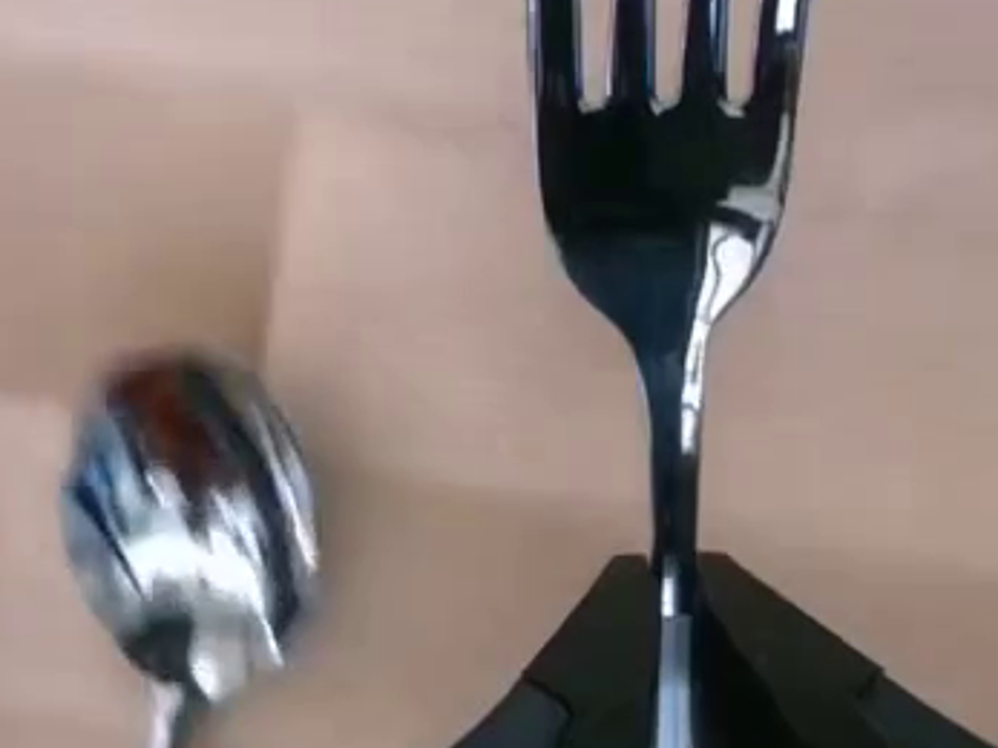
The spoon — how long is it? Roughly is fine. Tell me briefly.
around 0.04 m
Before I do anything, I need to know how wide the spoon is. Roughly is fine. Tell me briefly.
I'd put it at 0.03 m.
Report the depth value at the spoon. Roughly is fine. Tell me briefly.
I'd estimate 0.11 m.
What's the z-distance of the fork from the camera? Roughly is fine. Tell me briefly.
Around 0.09 m.
